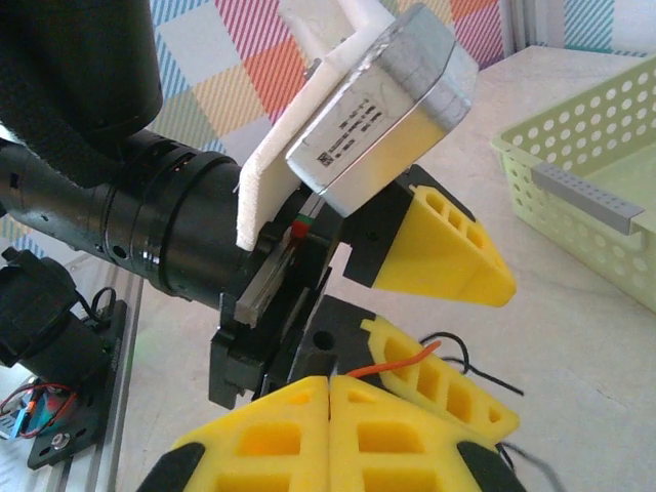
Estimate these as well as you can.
camera-to-point at 34,206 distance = 14.7 centimeters
camera-to-point at 417,373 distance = 11.3 centimeters
camera-to-point at 622,97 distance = 34.0 centimeters
